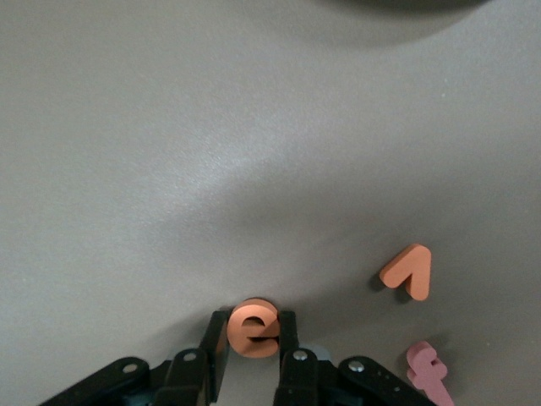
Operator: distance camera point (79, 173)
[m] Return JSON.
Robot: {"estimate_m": 0.161}
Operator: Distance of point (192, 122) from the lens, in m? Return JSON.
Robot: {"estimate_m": 0.158}
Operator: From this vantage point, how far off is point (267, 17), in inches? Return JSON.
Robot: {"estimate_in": 6.1}
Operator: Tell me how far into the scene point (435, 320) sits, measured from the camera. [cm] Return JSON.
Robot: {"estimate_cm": 16.0}
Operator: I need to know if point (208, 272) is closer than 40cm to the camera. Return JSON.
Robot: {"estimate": true}
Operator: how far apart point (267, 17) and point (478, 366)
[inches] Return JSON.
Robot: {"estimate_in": 7.8}
